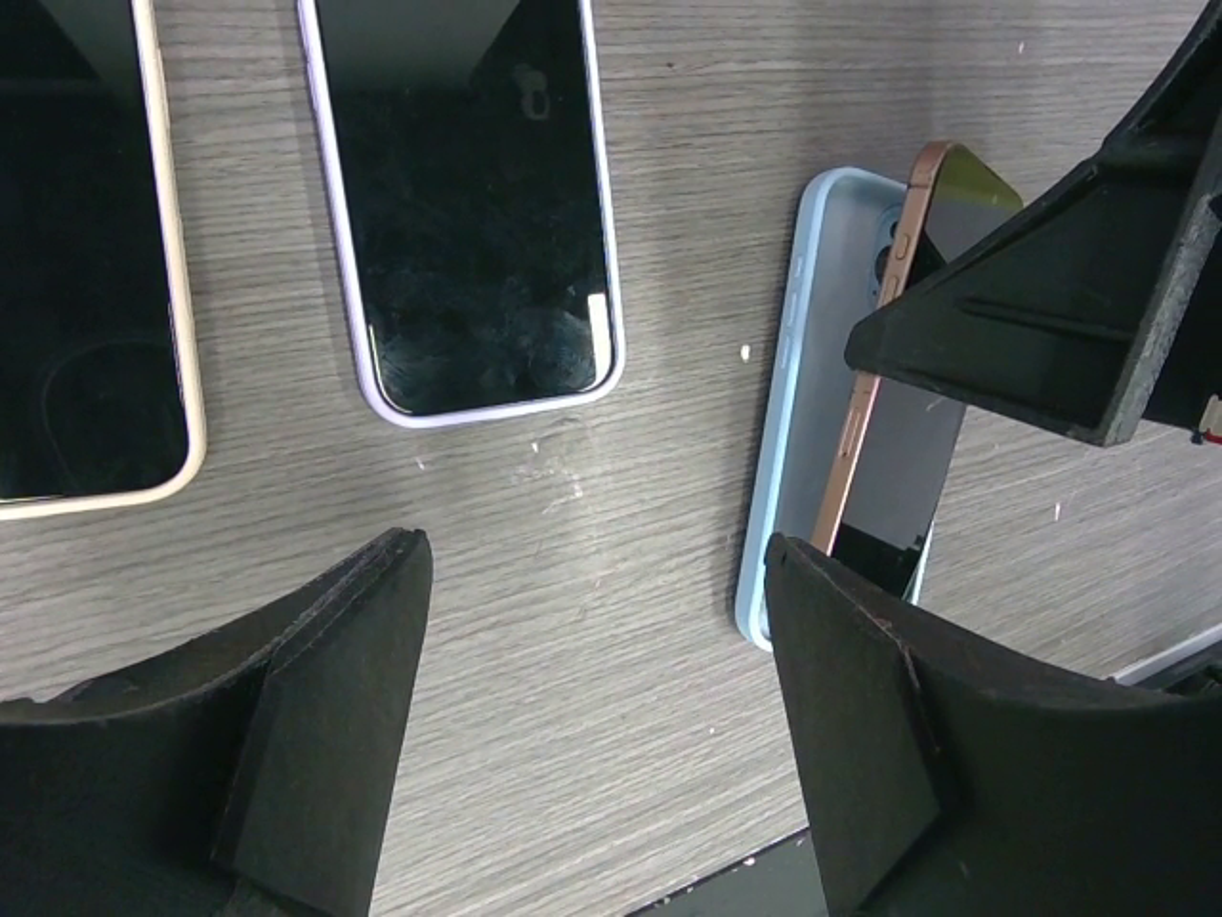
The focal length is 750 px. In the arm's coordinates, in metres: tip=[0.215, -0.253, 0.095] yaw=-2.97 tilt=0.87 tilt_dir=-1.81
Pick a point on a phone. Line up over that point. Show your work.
Phone: pixel (461, 109)
Spot straight below the gripper: (480, 500)
Error right in the picture ≈ -0.008 m
Error up in the picture ≈ 0.105 m
Picture right, in the arm's axes = (cos(yaw), sin(yaw)) = (cos(-2.97), sin(-2.97)) = (-0.985, -0.171)
Picture up, in the arm's axes = (-sin(yaw), cos(yaw)) = (0.171, -0.985)
Move = error right × picture right + error up × picture up = -0.008 × (-0.985, -0.171) + 0.105 × (0.171, -0.985) = (0.026, -0.102) m
Goal = tip + move = (0.215, -0.253) + (0.026, -0.102) = (0.241, -0.355) m
Distance to move = √(0.026² + (-0.102)²) = 0.105 m
Lined up before the move (within 0.02 m)? 0.105 ≥ 0.02, so no
